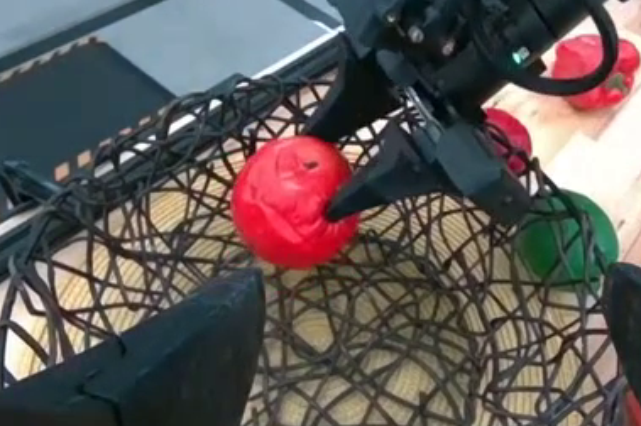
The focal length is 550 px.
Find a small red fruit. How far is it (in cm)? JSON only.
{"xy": [295, 173], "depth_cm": 30.5}
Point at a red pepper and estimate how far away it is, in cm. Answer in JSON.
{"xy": [579, 53], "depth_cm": 53.8}
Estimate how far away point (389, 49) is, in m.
0.263
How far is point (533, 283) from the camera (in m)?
0.357
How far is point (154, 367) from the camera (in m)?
0.067
